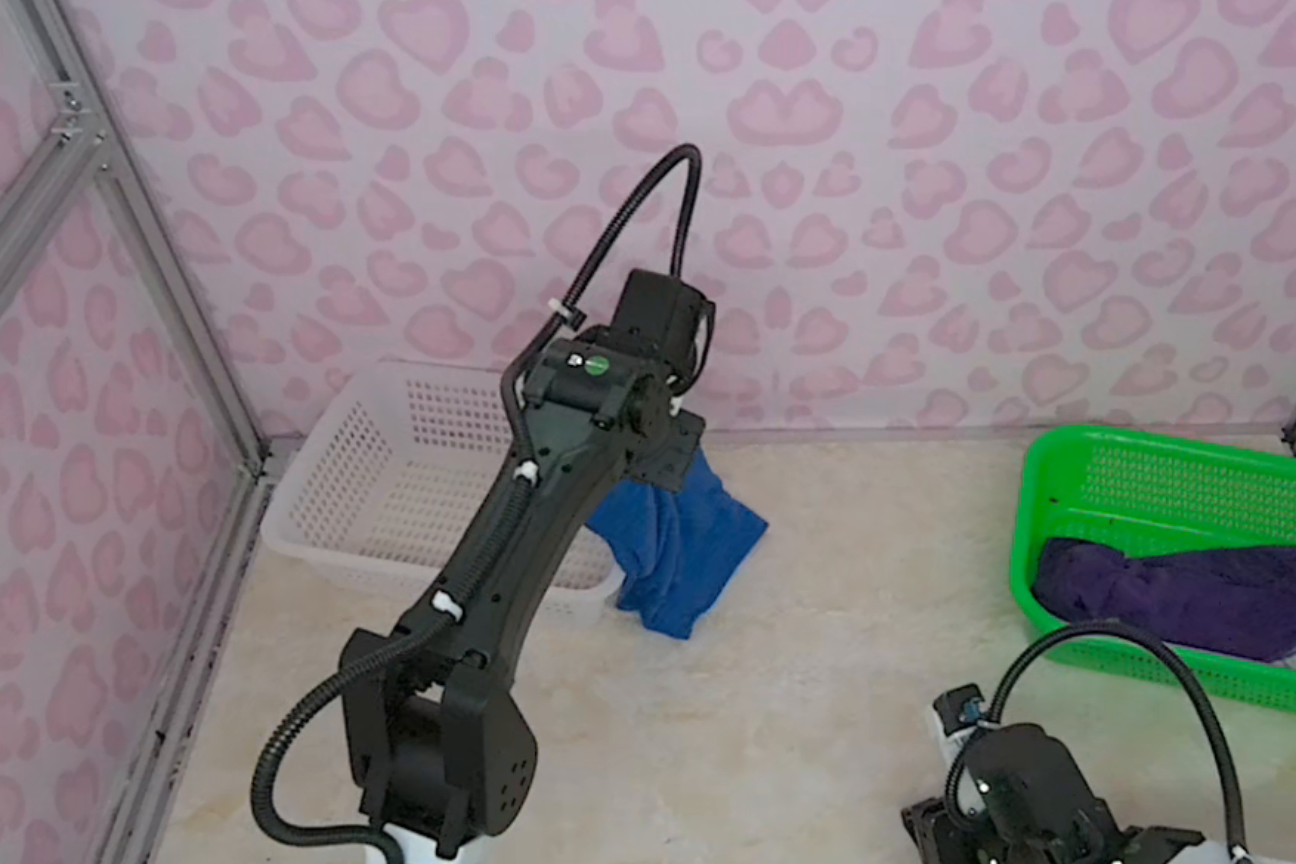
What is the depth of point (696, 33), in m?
0.933
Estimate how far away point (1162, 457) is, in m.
1.095
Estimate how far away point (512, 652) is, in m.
0.623
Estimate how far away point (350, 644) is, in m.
0.602
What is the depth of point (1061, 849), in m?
0.700
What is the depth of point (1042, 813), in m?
0.699
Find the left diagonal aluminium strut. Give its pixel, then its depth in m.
(48, 173), 0.881 m
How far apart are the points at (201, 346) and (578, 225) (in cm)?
41.6
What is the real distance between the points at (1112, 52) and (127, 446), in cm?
95.7
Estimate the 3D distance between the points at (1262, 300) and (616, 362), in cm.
77.0
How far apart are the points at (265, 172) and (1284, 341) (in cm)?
104.1
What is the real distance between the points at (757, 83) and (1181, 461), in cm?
54.6
